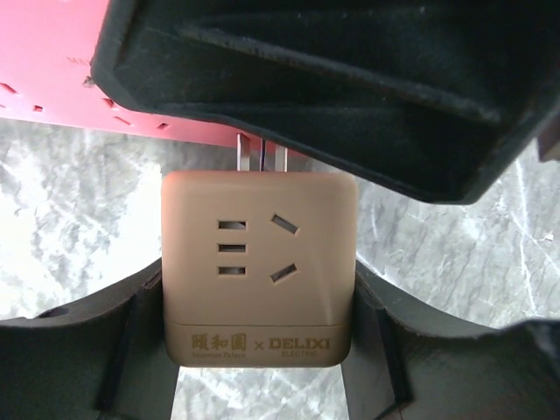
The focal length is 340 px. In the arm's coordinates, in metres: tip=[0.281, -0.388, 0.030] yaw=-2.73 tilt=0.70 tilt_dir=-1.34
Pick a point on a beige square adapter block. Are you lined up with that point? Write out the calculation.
Beige square adapter block: pixel (259, 244)
Spot straight below the gripper: (265, 252)
Offset right in the picture ~ -0.007 m
Offset up in the picture ~ 0.021 m
Picture right, in the arm's axes = (cos(yaw), sin(yaw)) = (cos(-2.73), sin(-2.73)) = (-0.916, -0.400)
Picture up, in the arm's axes = (-sin(yaw), cos(yaw)) = (0.400, -0.916)
Move = offset right * picture right + offset up * picture up = -0.007 * (-0.916, -0.400) + 0.021 * (0.400, -0.916) = (0.015, -0.016) m
Target = tip + move = (0.281, -0.388) + (0.015, -0.016) = (0.296, -0.404) m
Length of the move = sqrt(0.015**2 + (-0.016)**2) = 0.022 m
Lined up (within 0.02 m)? 0.022 >= 0.02, so no
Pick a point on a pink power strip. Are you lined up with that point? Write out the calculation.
Pink power strip: pixel (47, 35)
Spot straight below the gripper: (265, 252)
Offset right in the picture ~ -0.053 m
Offset up in the picture ~ 0.069 m
Picture right, in the arm's axes = (cos(yaw), sin(yaw)) = (cos(-2.73), sin(-2.73)) = (-0.916, -0.400)
Picture up, in the arm's axes = (-sin(yaw), cos(yaw)) = (0.400, -0.916)
Move = offset right * picture right + offset up * picture up = -0.053 * (-0.916, -0.400) + 0.069 * (0.400, -0.916) = (0.076, -0.042) m
Target = tip + move = (0.281, -0.388) + (0.076, -0.042) = (0.357, -0.430) m
Length of the move = sqrt(0.076**2 + (-0.042)**2) = 0.087 m
Lined up (within 0.02 m)? 0.087 >= 0.02, so no
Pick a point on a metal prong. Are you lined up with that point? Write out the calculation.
Metal prong: pixel (243, 142)
Spot straight below the gripper: (265, 252)
Offset right in the picture ~ -0.010 m
Offset up in the picture ~ 0.047 m
Picture right, in the arm's axes = (cos(yaw), sin(yaw)) = (cos(-2.73), sin(-2.73)) = (-0.916, -0.400)
Picture up, in the arm's axes = (-sin(yaw), cos(yaw)) = (0.400, -0.916)
Move = offset right * picture right + offset up * picture up = -0.010 * (-0.916, -0.400) + 0.047 * (0.400, -0.916) = (0.028, -0.039) m
Target = tip + move = (0.281, -0.388) + (0.028, -0.039) = (0.309, -0.427) m
Length of the move = sqrt(0.028**2 + (-0.039)**2) = 0.048 m
Lined up (within 0.02 m)? 0.048 >= 0.02, so no
